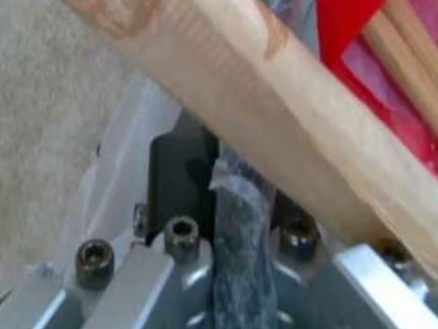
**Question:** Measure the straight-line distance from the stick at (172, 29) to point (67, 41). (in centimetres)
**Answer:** 55.1 cm

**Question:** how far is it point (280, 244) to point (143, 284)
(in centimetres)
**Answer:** 3.6 cm

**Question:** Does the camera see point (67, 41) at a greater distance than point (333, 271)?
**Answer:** yes

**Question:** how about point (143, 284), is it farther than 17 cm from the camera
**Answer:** no

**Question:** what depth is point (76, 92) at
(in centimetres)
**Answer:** 55.4 cm

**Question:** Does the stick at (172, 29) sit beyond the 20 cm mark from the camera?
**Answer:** no

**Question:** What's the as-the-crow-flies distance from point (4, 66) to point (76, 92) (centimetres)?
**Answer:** 9.7 cm

